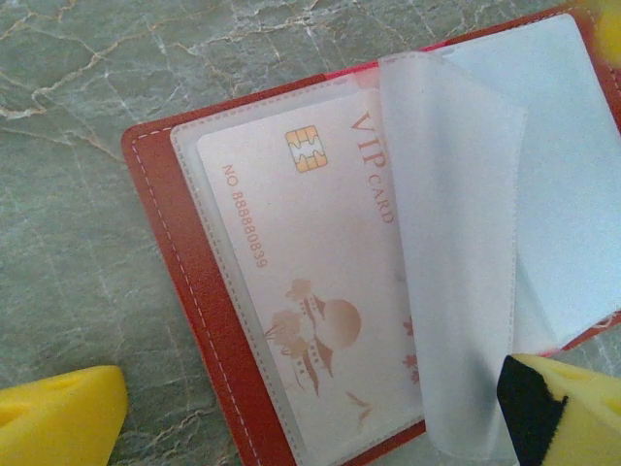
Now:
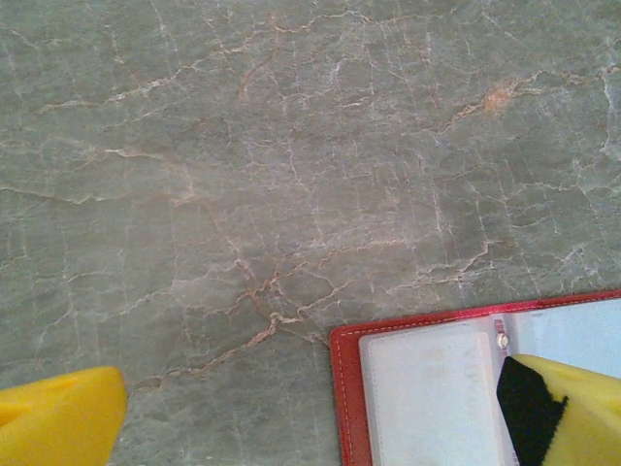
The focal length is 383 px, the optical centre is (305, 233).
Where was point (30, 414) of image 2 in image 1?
on the gripper
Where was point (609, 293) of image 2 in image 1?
[529, 20]
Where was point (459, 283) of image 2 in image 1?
[307, 28]
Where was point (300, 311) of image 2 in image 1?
[37, 96]
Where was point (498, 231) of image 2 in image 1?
out of view
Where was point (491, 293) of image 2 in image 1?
[360, 39]
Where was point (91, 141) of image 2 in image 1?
out of view
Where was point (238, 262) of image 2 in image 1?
out of view
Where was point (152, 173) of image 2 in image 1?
out of view
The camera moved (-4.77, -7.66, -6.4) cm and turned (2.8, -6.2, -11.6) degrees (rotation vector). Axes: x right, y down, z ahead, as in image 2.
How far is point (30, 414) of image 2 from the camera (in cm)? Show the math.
Same point in image 1: it moves with the camera, so can't triangulate
Estimated depth ≈ 6.7 cm
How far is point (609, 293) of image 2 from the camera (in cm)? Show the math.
Same point in image 1: (529, 20)
Lens distortion: small
With the camera's turn undone = (529, 20) rotated by (-2.8, 6.2, 11.6) degrees = (622, 84)
Disparity in y = 84 - 293 = -209 px
Pixels from centre = 84 - 233 = -149 px
Depth = (focal length * move down - pixels from centre * move ahead) / disparity = (383 * (-7.66) - (-149) * (-6.4)) / (-209) = (-2933.78 - 953.6) / (-209) = -3887.38 / (-209) = 18.6 cm
